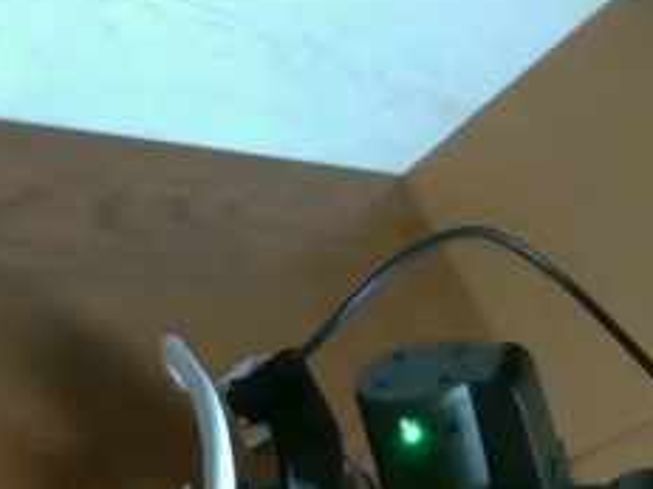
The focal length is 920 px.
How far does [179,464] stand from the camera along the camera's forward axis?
63.7 centimetres

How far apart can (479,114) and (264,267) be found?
42.4 cm

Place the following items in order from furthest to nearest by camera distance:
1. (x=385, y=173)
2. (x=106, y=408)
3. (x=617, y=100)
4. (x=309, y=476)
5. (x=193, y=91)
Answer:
1. (x=385, y=173)
2. (x=617, y=100)
3. (x=193, y=91)
4. (x=106, y=408)
5. (x=309, y=476)

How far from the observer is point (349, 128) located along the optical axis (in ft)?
3.395

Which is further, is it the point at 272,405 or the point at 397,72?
the point at 397,72

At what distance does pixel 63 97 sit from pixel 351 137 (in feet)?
1.340

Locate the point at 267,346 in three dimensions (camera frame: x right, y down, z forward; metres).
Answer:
(-0.053, 0.088, 0.797)

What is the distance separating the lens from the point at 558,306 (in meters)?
1.107

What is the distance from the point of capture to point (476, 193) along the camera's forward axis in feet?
3.823

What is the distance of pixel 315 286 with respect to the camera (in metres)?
0.914

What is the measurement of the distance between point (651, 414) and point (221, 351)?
1.777 ft

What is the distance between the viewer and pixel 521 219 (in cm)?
113.2

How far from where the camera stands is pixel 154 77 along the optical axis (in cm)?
77.1

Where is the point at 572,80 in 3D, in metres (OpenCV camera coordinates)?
(0.278, -0.188, 1.096)

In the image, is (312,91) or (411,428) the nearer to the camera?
(411,428)

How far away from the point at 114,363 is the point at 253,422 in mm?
241

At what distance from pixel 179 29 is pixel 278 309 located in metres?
0.268

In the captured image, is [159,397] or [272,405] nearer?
[272,405]

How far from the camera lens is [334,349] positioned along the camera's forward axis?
0.873 m

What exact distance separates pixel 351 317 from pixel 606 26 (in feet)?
1.486

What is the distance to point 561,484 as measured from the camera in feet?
1.244

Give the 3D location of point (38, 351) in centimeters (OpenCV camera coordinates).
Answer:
(-19.5, 7.2, 60.1)

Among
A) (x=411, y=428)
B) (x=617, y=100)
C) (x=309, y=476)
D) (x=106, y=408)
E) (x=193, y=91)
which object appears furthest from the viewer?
(x=617, y=100)
